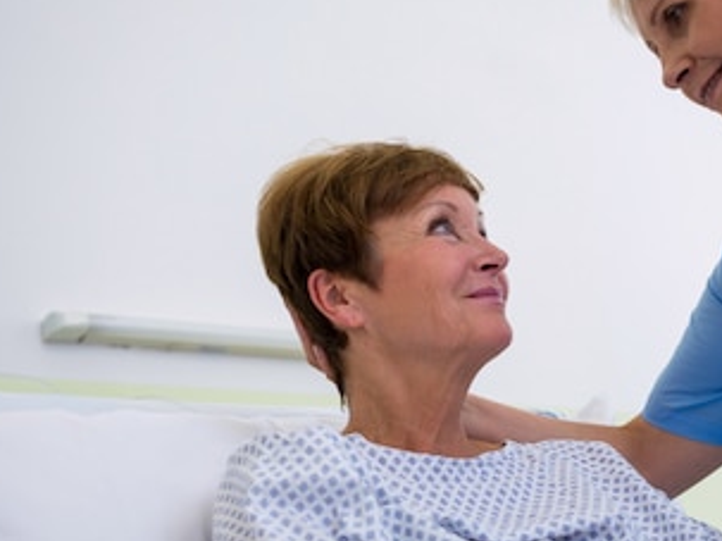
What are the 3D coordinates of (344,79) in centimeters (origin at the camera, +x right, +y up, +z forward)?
(-3, 35, 270)

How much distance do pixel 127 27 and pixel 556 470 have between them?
4.29ft

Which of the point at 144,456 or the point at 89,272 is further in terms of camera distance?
the point at 89,272

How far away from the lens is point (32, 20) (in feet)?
8.06

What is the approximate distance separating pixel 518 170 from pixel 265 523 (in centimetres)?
165

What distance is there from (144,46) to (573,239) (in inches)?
35.8

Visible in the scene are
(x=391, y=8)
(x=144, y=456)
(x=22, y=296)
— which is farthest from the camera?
(x=391, y=8)

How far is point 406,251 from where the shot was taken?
5.35 feet

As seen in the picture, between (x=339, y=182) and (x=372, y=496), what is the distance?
455 millimetres

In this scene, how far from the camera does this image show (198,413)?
5.76ft

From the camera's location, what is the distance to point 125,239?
7.94 ft

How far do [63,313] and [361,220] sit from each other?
2.66ft

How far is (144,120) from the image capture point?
2.49 m

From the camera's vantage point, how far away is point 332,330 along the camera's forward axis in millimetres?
1672

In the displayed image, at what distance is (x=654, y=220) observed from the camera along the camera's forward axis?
295cm

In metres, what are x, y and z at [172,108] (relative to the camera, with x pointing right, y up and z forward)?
(-0.32, 0.28, 2.52)

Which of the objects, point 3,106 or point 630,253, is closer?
point 3,106

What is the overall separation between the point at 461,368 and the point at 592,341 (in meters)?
1.26

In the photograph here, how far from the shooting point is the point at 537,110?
9.48 ft

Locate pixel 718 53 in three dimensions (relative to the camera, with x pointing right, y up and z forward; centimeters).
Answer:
(39, 24, 158)

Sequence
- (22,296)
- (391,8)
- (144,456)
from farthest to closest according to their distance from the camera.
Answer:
1. (391,8)
2. (22,296)
3. (144,456)

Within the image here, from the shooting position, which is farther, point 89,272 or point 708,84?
point 89,272

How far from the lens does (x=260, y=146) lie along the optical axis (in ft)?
8.46
